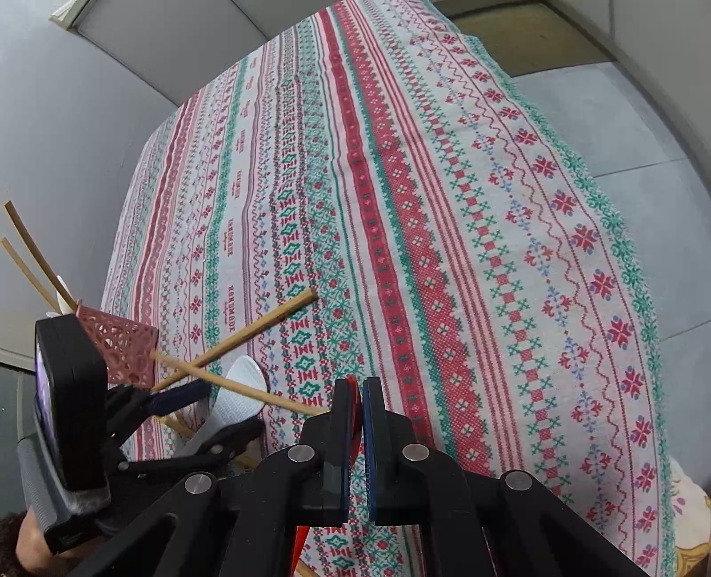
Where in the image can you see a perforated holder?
(121, 350)

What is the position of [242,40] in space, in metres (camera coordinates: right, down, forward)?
(-0.321, -0.736, 0.688)

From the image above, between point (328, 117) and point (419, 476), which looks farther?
point (328, 117)

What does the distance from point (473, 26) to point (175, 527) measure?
106.4 cm

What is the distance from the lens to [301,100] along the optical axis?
0.312 metres

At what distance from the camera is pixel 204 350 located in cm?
26.4

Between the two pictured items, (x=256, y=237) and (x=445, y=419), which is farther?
(x=256, y=237)

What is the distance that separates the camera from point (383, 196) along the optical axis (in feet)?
0.734

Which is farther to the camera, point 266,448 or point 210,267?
point 210,267

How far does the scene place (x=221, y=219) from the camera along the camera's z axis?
304 millimetres

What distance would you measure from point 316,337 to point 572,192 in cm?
19.0

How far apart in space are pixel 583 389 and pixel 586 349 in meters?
0.021

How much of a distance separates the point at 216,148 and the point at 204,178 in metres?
0.046

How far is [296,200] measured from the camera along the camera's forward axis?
0.850 ft

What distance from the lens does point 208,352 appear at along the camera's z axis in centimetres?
25.4

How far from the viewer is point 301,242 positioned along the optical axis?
0.245 m

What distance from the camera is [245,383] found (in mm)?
232

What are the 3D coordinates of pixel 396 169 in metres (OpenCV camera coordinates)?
(0.029, -0.093, 0.225)
